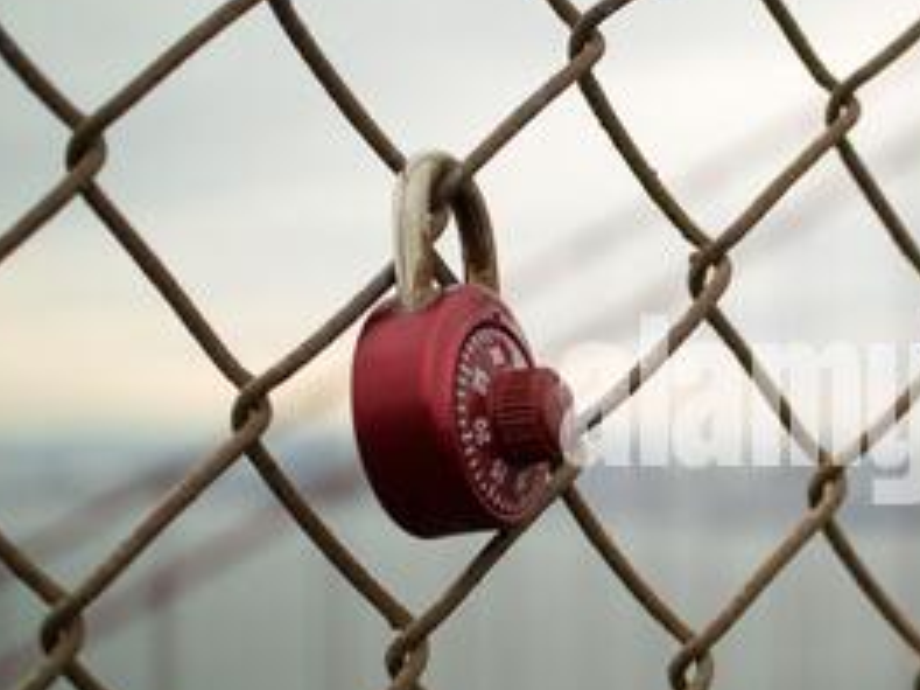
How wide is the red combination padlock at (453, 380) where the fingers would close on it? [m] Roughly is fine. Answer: It's about 0.04 m across.
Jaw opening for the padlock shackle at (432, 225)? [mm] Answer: Roughly 27 mm.
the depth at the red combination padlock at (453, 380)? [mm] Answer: Approximately 399 mm.
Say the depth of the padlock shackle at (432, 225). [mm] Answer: It's roughly 415 mm from the lens.
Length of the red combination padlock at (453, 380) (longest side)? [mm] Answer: It measures roughly 74 mm.
